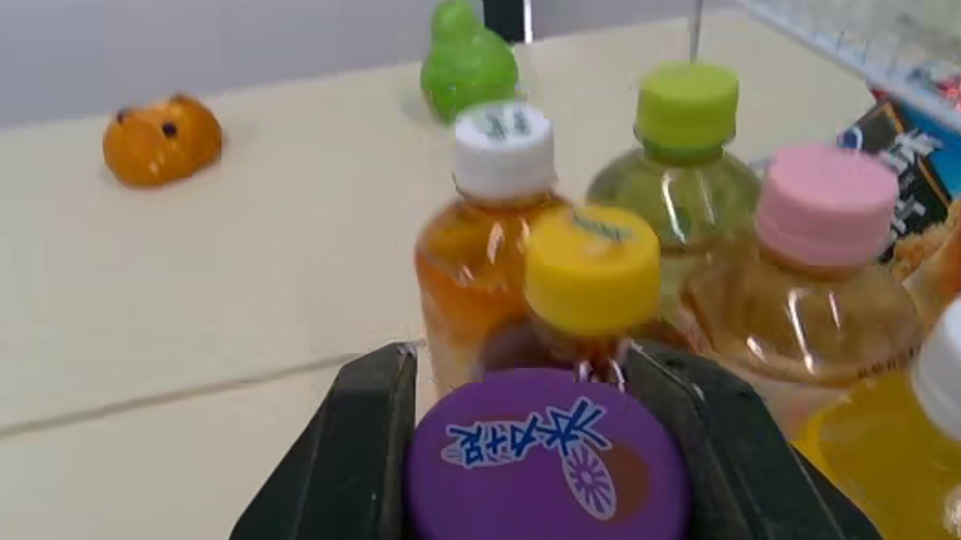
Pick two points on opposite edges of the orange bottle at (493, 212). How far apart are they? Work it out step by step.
True size ≈ 10.0 cm
Opposite edges: (439, 386), (528, 105)
Size in pixels = sqrt((528 - 439)^2 + (386 - 105)^2) = 295 px
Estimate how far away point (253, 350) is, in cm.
35.9
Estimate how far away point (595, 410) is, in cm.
8.0
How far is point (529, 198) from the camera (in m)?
0.207
